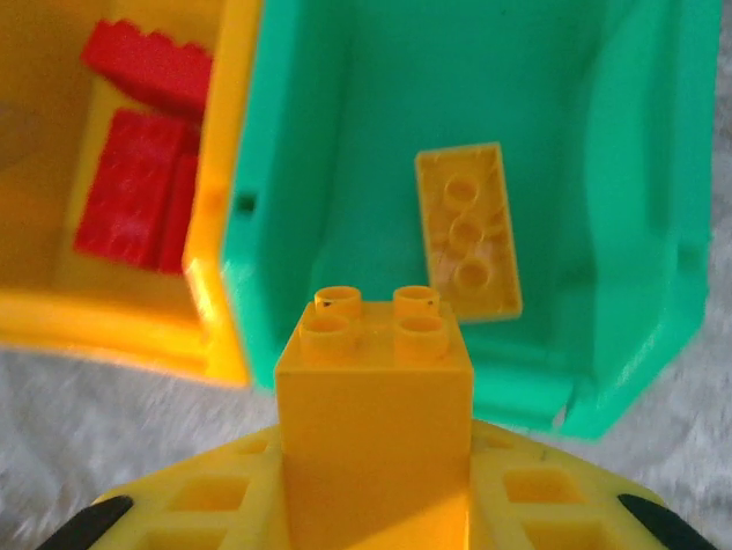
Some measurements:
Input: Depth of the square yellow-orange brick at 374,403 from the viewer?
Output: ~7.1 cm.
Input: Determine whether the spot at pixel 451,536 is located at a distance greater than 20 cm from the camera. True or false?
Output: False.
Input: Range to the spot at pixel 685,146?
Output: ~11.2 cm.
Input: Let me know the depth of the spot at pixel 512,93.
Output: ~19.3 cm.
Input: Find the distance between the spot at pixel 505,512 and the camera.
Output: ~5.9 cm.
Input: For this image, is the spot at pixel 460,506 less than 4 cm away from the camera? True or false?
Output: False.
